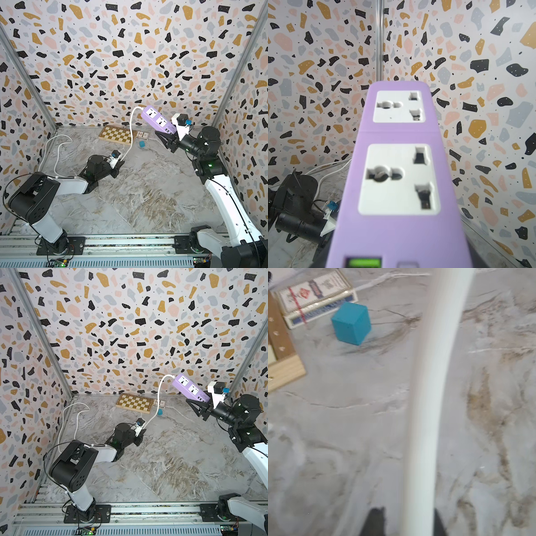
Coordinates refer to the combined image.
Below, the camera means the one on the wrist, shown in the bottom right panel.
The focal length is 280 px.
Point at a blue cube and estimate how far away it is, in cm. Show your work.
Pixel: (351, 323)
Edges: (331, 317), (371, 328)
Size in pixels = √((371 − 331)² + (328 − 317)²) = 41 px
Actual size ≈ 4.3 cm
Distance = focal length × actual size / size in pixels = 280 × 4.3 / 41 = 29.4 cm
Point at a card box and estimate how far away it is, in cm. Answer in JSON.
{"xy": [316, 298], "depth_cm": 33.1}
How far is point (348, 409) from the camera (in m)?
0.248
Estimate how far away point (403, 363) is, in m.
0.276
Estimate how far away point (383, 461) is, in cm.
21.5
